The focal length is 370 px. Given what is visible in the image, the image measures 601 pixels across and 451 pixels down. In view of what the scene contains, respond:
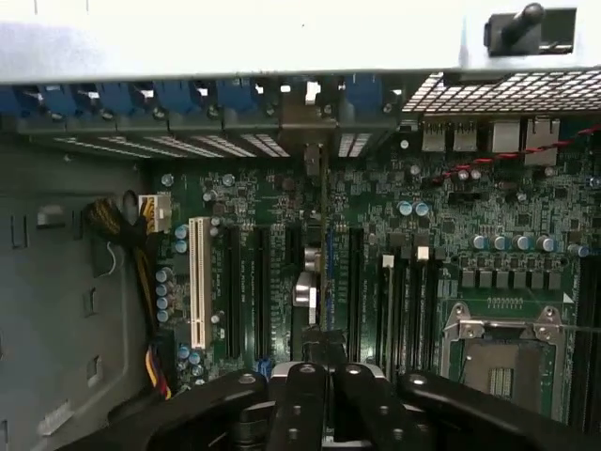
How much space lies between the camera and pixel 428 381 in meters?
0.10

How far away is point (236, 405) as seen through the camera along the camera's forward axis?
0.306 ft

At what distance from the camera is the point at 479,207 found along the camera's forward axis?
0.23 metres

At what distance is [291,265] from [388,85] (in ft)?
0.48

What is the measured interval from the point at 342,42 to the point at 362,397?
0.09 meters

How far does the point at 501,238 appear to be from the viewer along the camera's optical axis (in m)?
0.22

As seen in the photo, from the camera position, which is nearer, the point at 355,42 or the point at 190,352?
the point at 355,42

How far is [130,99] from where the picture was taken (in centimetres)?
12.2

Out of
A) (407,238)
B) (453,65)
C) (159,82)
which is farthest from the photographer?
(407,238)

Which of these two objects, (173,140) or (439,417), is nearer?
(439,417)

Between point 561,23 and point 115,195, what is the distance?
8.55 inches

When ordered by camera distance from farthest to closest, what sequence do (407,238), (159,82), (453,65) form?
1. (407,238)
2. (159,82)
3. (453,65)

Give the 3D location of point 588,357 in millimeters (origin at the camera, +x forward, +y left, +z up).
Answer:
(231, -183, -80)

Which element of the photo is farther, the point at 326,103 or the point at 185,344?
the point at 185,344

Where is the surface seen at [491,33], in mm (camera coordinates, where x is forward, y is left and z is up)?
(84, -44, 45)

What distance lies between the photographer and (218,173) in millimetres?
243

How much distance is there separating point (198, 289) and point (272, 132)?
0.14 meters

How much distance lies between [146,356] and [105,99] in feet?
0.55

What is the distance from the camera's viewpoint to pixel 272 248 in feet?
0.80

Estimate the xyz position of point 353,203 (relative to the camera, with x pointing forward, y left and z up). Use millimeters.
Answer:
(237, -35, 17)

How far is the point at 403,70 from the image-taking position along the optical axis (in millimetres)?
87

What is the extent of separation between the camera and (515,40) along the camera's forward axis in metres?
0.08

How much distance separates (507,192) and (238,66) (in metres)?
0.20
